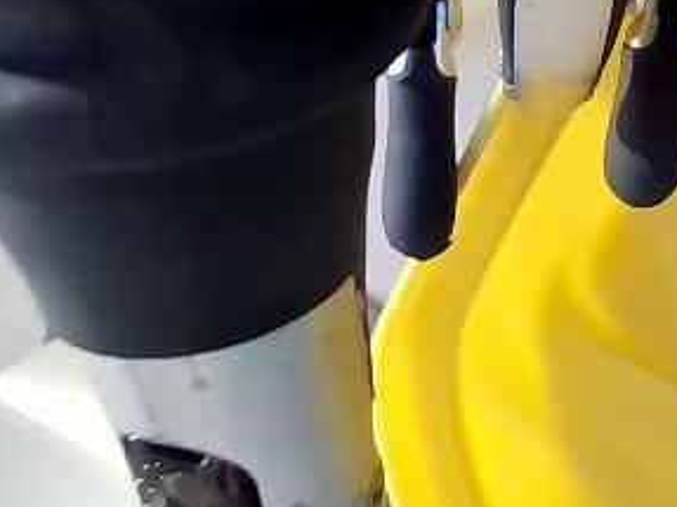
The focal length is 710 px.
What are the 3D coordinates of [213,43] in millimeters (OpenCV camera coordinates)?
(-9, -15, 51)

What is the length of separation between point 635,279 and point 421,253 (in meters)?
0.073

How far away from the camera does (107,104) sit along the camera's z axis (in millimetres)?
52

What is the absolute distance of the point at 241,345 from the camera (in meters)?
0.069

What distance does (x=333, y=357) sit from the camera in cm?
7.2

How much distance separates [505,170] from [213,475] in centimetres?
9.2

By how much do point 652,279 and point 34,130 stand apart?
165 millimetres

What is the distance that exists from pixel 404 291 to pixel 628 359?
7.1 cm

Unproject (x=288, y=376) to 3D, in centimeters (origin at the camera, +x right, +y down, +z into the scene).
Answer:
(-0.4, 1.1, 7.1)

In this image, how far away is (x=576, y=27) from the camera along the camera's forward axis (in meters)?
0.107

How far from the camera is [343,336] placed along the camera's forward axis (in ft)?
0.234

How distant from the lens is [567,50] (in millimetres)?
112

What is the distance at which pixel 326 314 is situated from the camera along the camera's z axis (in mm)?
69

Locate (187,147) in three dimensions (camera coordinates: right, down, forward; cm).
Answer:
(-1.1, -0.8, 5.5)

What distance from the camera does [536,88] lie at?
0.400 feet

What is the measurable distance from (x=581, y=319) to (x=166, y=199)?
0.154m

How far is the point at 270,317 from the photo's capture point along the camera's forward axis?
67 millimetres
